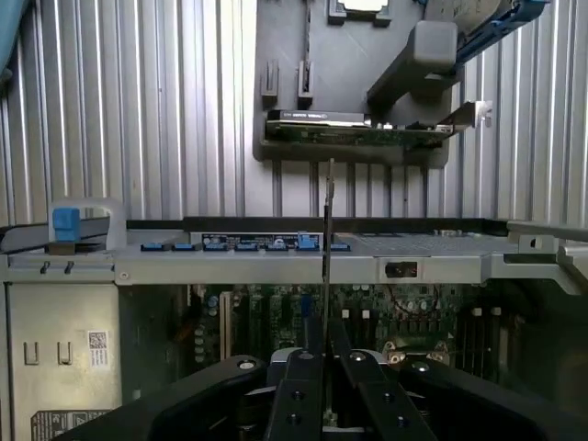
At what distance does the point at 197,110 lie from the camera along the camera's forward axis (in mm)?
375

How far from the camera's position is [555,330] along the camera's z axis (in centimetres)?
30.9

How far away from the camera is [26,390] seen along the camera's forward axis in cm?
22.0

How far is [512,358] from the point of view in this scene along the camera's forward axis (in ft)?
1.205

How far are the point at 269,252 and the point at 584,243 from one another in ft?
0.701

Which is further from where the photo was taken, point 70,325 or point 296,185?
point 296,185

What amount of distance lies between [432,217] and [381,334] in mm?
137

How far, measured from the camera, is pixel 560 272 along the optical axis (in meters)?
0.242

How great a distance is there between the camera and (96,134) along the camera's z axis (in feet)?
1.221

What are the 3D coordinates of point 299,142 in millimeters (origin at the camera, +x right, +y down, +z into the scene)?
(7, -80, 355)

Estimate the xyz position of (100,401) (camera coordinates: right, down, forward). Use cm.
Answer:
(-12.0, 11.0, 22.3)

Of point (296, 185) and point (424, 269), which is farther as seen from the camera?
point (296, 185)

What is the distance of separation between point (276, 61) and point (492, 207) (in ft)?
0.915

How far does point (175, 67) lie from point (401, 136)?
0.783 feet

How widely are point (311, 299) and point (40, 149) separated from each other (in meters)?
0.322

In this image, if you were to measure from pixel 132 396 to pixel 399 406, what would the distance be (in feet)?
0.740

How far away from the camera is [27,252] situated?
0.222m

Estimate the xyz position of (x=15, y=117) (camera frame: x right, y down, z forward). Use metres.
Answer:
(-0.287, -0.111, 0.369)

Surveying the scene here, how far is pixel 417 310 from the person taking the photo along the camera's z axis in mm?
378

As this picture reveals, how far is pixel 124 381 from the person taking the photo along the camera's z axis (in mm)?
230

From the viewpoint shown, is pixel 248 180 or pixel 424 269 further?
pixel 248 180
